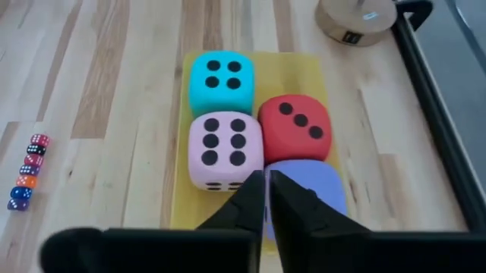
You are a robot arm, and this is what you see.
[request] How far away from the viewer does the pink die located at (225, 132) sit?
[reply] Roughly 27.0 centimeters from the viewpoint.
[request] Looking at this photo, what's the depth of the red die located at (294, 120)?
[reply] It's 28.1 centimeters away.
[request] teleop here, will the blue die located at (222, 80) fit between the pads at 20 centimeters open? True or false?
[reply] true
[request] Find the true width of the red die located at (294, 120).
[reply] About 7.8 centimeters, judging by the image.
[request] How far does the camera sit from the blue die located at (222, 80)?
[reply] 29.6 centimeters or so.
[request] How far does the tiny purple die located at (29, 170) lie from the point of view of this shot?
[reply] Its depth is about 30.5 centimeters.
